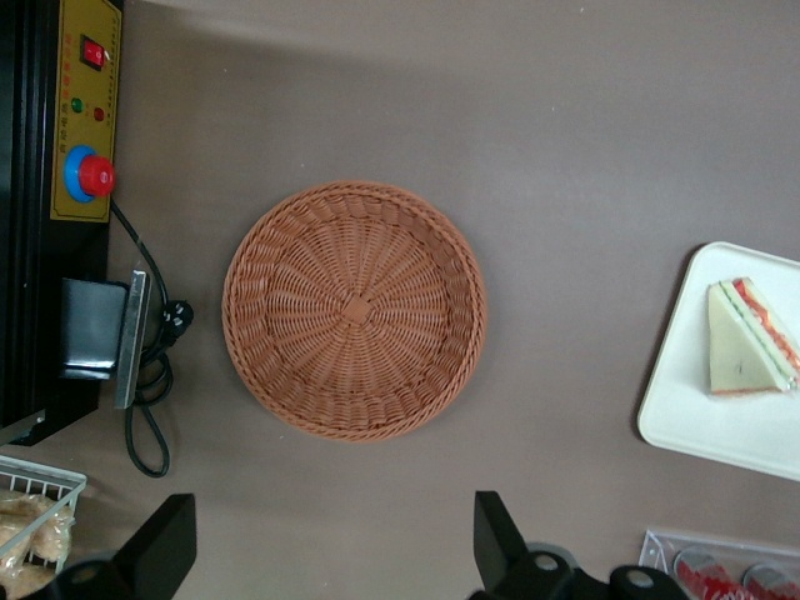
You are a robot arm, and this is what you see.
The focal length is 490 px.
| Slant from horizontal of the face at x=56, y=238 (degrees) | 89 degrees |
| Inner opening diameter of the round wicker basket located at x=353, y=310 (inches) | 10.6 in |
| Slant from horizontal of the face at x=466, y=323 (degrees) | 60 degrees |
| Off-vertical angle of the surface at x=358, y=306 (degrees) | 89 degrees |
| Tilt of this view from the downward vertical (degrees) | 7 degrees |
